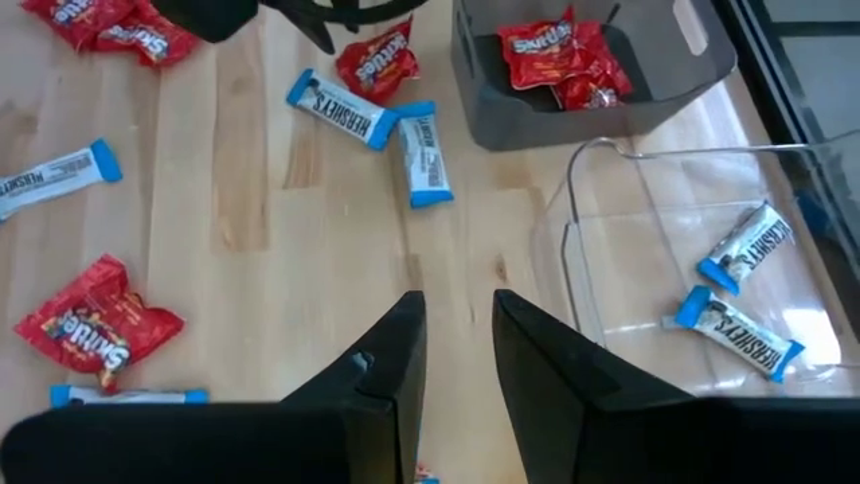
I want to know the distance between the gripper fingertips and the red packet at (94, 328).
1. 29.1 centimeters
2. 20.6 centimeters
1. 29.1 centimeters
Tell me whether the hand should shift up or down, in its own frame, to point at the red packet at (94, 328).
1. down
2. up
1. down
